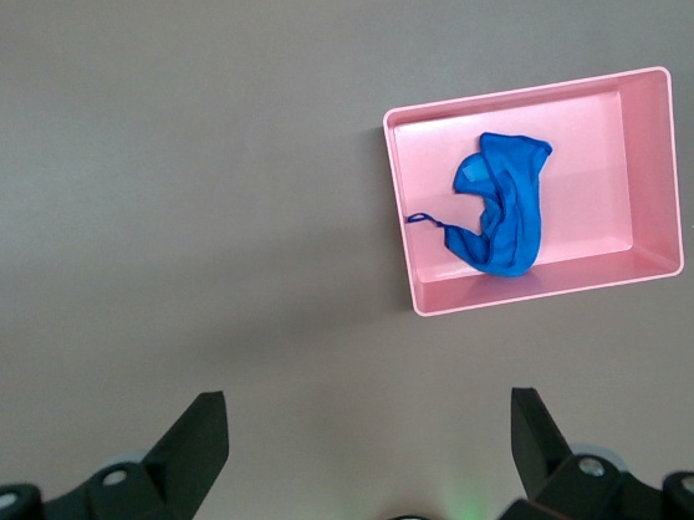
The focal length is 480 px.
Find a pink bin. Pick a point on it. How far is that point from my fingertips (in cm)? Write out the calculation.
Where the fingertips would meet: pixel (369, 398), depth ≈ 16.4 cm
Pink bin: pixel (610, 174), depth ≈ 64.1 cm
Ahead = object depth − fingertip depth = 64.1 − 16.4 = 47.7 cm
Right of the fingertips ≈ 29.0 cm
Down from the fingertips ≈ -12.5 cm
Distance = √(ahead² + right² + down²) = √(47.7² + 29.0² + (-12.5)²) = 57.2 cm
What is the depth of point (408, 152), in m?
0.64
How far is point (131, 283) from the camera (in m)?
0.66
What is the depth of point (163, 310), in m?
0.67
